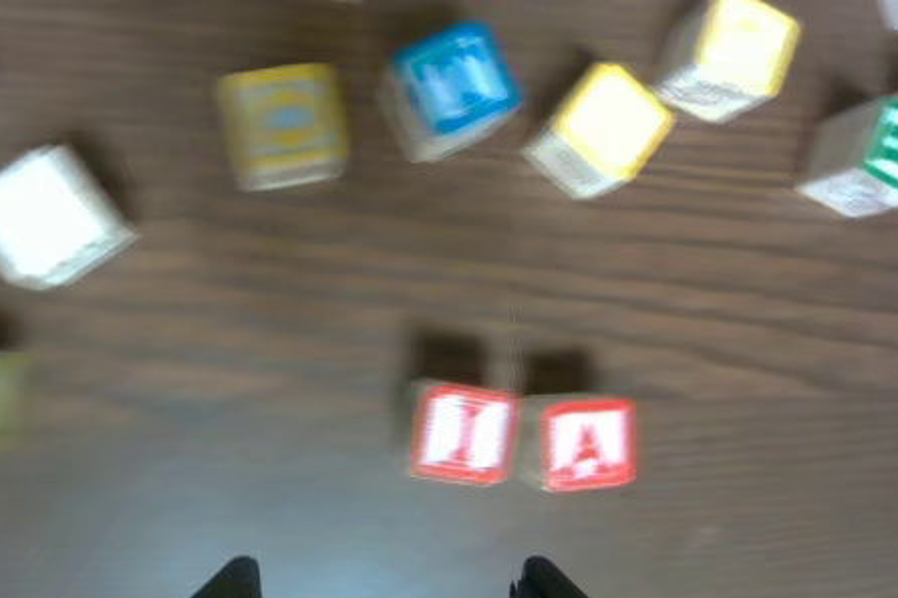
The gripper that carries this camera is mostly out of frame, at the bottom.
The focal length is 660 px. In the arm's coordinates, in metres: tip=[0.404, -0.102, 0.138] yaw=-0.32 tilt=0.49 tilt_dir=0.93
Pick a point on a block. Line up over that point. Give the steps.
Block: pixel (590, 150)
Spot straight below the gripper: (313, 457)
Offset right in the picture ≈ 0.088 m
Offset up in the picture ≈ 0.106 m
Picture right, in the arm's axes = (cos(yaw), sin(yaw)) = (cos(-0.32), sin(-0.32)) = (0.949, -0.315)
Picture up, in the arm's axes = (-sin(yaw), cos(yaw)) = (0.315, 0.949)
Move = offset right × picture right + offset up × picture up = 0.088 × (0.949, -0.315) + 0.106 × (0.315, 0.949) = (0.117, 0.073) m
Target = tip + move = (0.404, -0.102) + (0.117, 0.073) = (0.521, -0.029) m
Length of the move = √(0.117² + 0.073²) = 0.138 m
Lined up to begin with (within 0.02 m)? 0.138 ≥ 0.02, so no
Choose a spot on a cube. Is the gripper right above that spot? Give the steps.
Cube: pixel (729, 47)
Spot straight below the gripper: (313, 457)
Offset right in the picture ≈ 0.138 m
Offset up in the picture ≈ 0.145 m
Picture right, in the arm's axes = (cos(yaw), sin(yaw)) = (cos(-0.32), sin(-0.32)) = (0.949, -0.315)
Picture up, in the arm's axes = (-sin(yaw), cos(yaw)) = (0.315, 0.949)
Move = offset right × picture right + offset up × picture up = 0.138 × (0.949, -0.315) + 0.145 × (0.315, 0.949) = (0.177, 0.094) m
Target = tip + move = (0.404, -0.102) + (0.177, 0.094) = (0.581, -0.008) m
Length of the move = √(0.177² + 0.094²) = 0.200 m
Lined up (within 0.02 m)? 0.200 ≥ 0.02, so no
